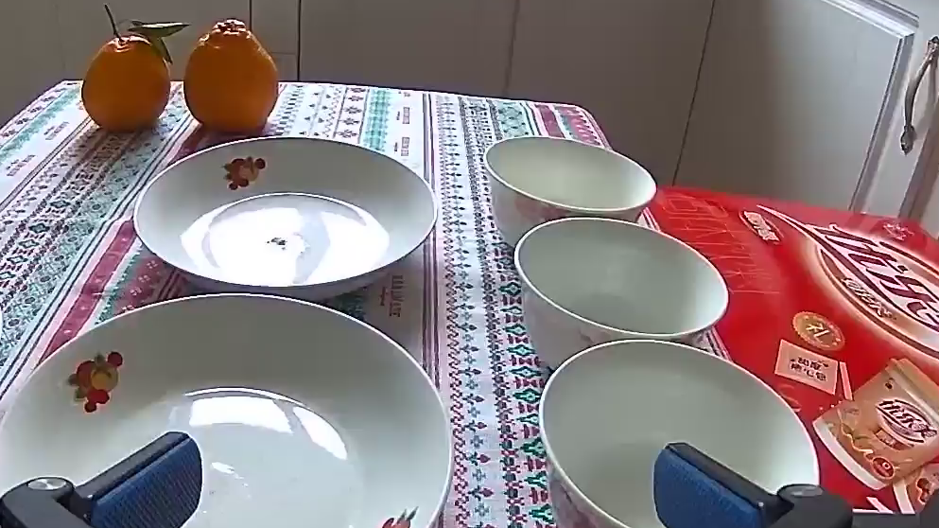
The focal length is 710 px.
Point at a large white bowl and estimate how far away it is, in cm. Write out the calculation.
Position in the image: (277, 215)
Edge pixels: (138, 205), (432, 227)
Apparent span = sqrt((432 - 138)**2 + (227 - 205)**2) = 295 px
Real span ~ 18.0 cm
Depth = focal length * real span / apparent span = 710 * 18.0 / 295 = 43.3 cm
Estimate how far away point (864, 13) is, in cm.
75.0
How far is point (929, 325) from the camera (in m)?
0.438
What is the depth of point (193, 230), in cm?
42.5
